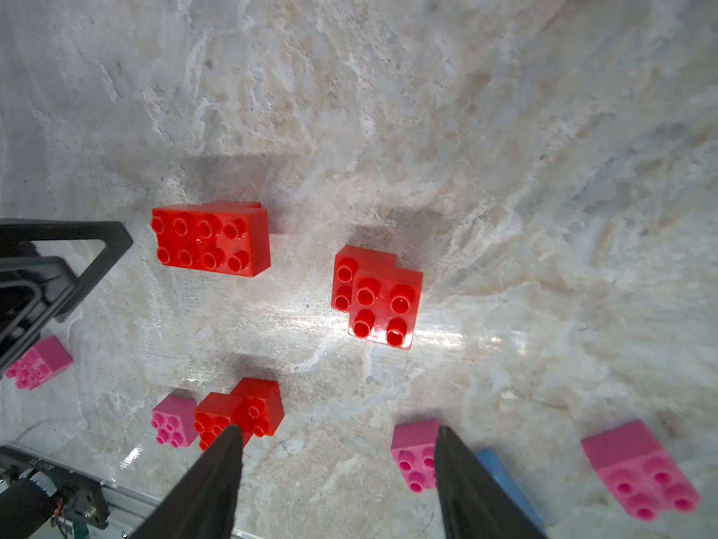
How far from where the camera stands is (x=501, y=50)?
0.14 metres

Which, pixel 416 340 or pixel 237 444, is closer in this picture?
pixel 237 444

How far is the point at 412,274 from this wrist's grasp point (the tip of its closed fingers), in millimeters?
79

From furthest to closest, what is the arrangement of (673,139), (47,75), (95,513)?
1. (95,513)
2. (47,75)
3. (673,139)

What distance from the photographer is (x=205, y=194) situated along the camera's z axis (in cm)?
19.6

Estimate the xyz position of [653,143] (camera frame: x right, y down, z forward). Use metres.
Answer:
(0.125, -0.050, 0.136)

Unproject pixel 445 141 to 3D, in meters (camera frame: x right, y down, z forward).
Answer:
(0.043, -0.060, 0.154)

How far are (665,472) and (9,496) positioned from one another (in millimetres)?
621

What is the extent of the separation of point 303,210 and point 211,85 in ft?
0.28

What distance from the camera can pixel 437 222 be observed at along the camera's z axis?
0.546ft

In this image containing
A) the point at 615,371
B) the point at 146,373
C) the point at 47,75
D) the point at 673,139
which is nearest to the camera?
the point at 673,139

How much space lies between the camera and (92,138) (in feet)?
0.67

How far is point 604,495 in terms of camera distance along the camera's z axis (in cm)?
18.7

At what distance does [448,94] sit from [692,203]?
115 mm

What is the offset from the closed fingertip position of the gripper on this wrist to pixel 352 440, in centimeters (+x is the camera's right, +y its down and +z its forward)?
(-0.1, 6.8, 13.0)

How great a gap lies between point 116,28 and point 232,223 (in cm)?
14.7

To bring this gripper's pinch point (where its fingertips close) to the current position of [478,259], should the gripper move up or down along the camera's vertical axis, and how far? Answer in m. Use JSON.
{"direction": "up", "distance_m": 0.056}

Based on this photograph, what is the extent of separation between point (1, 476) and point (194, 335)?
42.6cm

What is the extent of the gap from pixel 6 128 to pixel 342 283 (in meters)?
0.30

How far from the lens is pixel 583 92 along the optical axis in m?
0.14

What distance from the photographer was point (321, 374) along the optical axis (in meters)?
0.21

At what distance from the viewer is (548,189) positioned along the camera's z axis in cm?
15.0

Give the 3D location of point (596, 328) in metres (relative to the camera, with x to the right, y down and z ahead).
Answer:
(0.121, 0.028, 0.161)

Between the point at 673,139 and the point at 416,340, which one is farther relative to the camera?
the point at 416,340

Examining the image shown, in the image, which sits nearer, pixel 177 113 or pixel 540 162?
pixel 540 162

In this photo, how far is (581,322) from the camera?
0.16 metres

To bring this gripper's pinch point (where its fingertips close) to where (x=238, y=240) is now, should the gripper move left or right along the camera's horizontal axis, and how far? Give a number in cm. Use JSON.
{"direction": "left", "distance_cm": 5.9}
